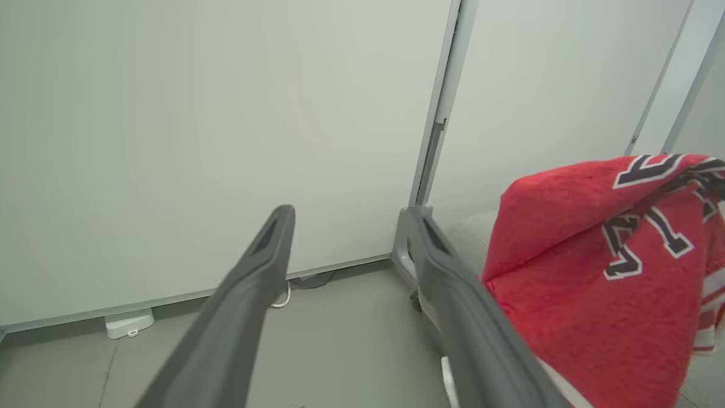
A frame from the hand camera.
| depth offset the spot at pixel (111, 155) relative to the spot at pixel (233, 310) | 43.6 cm |
| which nearer the spot at pixel (75, 203) vs the spot at pixel (88, 14) | the spot at pixel (88, 14) |
| 3D dist the spot at pixel (328, 187) to the spot at pixel (235, 33) | 37.2 cm |
| depth of the spot at pixel (235, 33) | 50.5 cm |
| estimated 3D distance, the spot at pixel (111, 155) to the spot at pixel (88, 14) | 22.3 cm |
| the spot at pixel (328, 187) camera depth | 73.0 cm |
| the spot at pixel (330, 342) distance from viewpoint | 71.4 cm |
| dist the spot at pixel (75, 203) to the spot at pixel (233, 310) | 65.7 cm |
